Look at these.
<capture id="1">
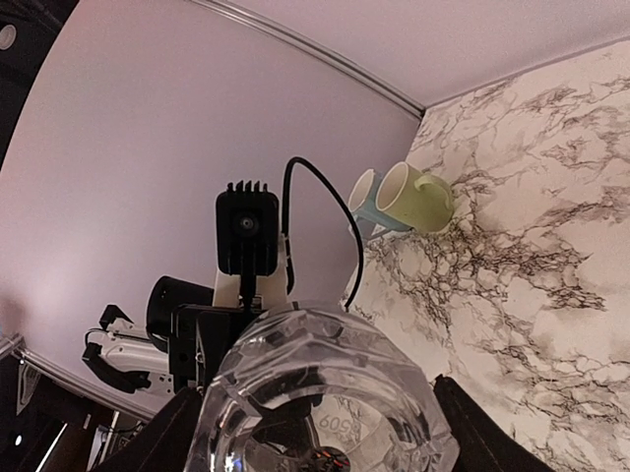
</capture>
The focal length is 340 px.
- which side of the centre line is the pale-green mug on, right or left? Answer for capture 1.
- Right.
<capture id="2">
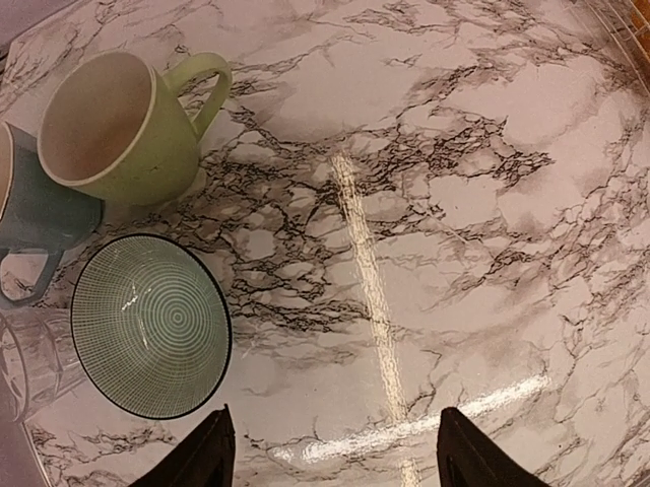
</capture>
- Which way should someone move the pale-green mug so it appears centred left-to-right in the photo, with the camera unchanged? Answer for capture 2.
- Right.
